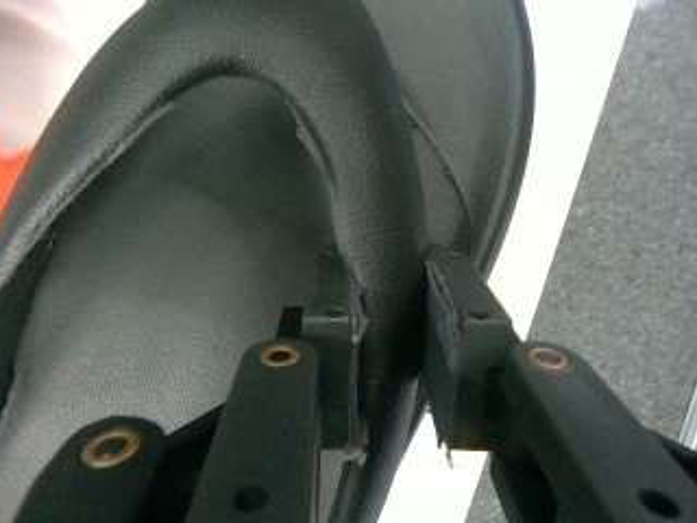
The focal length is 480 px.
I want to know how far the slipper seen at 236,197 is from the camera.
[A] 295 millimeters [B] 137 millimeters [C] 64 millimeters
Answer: [B] 137 millimeters
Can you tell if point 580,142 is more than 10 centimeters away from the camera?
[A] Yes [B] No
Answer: [A] Yes
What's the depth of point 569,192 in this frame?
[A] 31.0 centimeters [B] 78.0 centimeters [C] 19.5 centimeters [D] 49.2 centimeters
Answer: [A] 31.0 centimeters
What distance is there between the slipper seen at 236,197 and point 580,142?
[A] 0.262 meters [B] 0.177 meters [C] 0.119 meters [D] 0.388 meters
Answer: [A] 0.262 meters
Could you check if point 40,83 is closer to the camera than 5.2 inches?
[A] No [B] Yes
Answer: [A] No
